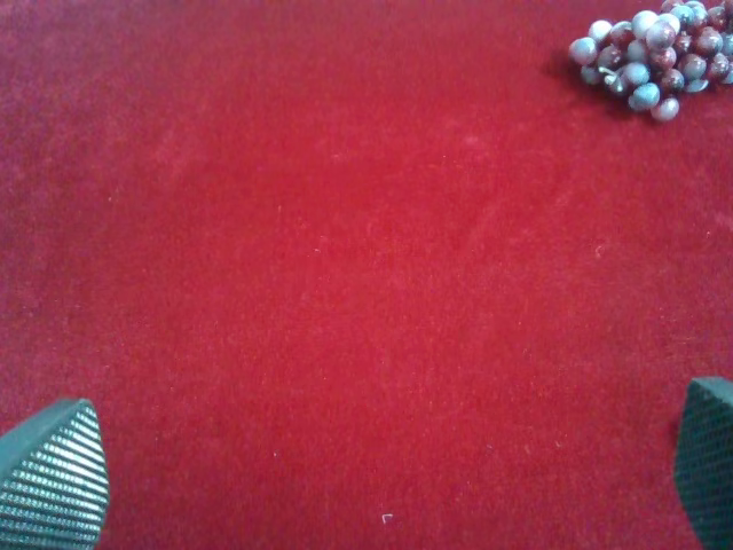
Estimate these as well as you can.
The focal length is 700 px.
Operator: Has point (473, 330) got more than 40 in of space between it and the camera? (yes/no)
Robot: no
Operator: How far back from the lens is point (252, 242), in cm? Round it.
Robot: 44 cm
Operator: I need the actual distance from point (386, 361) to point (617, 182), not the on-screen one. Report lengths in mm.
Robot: 214 mm
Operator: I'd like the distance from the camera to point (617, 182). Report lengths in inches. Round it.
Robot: 19 in
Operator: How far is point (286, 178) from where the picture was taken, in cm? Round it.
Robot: 48 cm
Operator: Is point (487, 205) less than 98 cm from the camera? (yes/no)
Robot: yes
